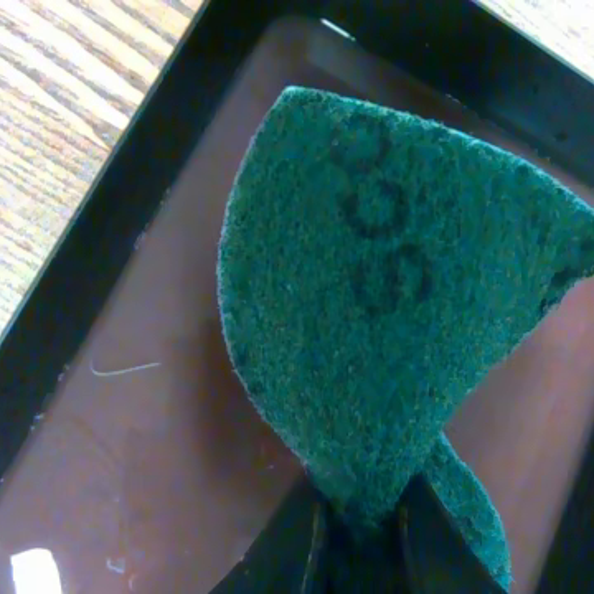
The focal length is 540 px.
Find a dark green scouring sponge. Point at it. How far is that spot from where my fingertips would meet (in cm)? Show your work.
Where the fingertips would meet: pixel (355, 488), depth ~ 9.5 cm
Dark green scouring sponge: pixel (410, 245), depth ~ 7.4 cm
Forward = object depth - fingertip depth = 7.4 - 9.5 = -2.1 cm
Right of the fingertips ~ 0.8 cm
Down from the fingertips ~ -4.1 cm
Distance = sqrt(forward**2 + right**2 + down**2) = sqrt((-2.1)**2 + 0.8**2 + (-4.1)**2) = 4.7 cm
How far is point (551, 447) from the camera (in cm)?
19.7
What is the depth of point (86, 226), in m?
0.141
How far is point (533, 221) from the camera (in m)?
0.077
